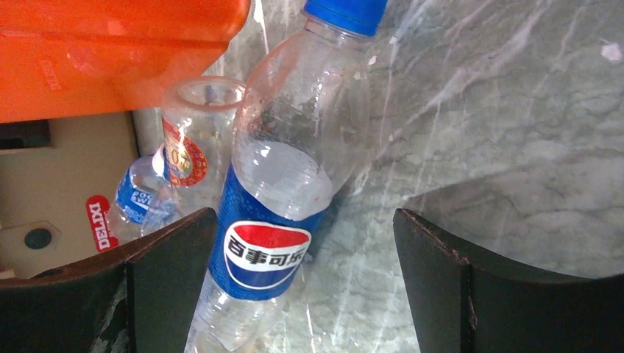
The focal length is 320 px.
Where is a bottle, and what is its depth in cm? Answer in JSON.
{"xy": [304, 110], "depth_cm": 14.2}
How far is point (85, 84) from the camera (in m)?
0.236
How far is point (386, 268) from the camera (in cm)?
16.7
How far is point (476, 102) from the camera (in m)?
0.120
